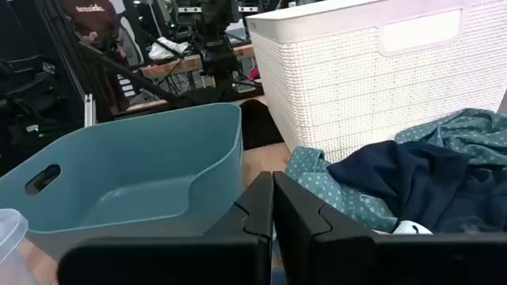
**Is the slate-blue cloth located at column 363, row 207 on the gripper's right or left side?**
Right, no doubt.

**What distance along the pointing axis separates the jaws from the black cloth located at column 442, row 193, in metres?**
0.107 metres more.

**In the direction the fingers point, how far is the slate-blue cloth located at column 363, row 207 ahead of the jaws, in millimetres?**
That'd be 101 millimetres.

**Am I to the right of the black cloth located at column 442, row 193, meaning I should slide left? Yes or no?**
No.

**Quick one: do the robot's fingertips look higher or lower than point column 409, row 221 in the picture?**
The robot's fingertips are higher in the picture.

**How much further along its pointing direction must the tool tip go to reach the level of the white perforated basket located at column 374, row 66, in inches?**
The white perforated basket located at column 374, row 66 is 7.4 inches ahead.

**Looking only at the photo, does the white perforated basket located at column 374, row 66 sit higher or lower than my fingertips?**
The white perforated basket located at column 374, row 66 is higher in the photo.

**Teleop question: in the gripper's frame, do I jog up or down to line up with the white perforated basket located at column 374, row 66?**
For pointing at the white perforated basket located at column 374, row 66, the required vertical shift in the tool frame is up.

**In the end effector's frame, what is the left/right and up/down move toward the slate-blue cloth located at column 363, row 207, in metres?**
To line the gripper up with the slate-blue cloth located at column 363, row 207 in its own frame, it should move 0.090 metres right and 0.080 metres down.

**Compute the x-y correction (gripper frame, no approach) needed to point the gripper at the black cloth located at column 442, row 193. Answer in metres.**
The in-plane displacement from the gripper axis to the black cloth located at column 442, row 193 amounts to 0.165 metres right and 0.070 metres down.

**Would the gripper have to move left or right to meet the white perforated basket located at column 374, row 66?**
Hmm, right.

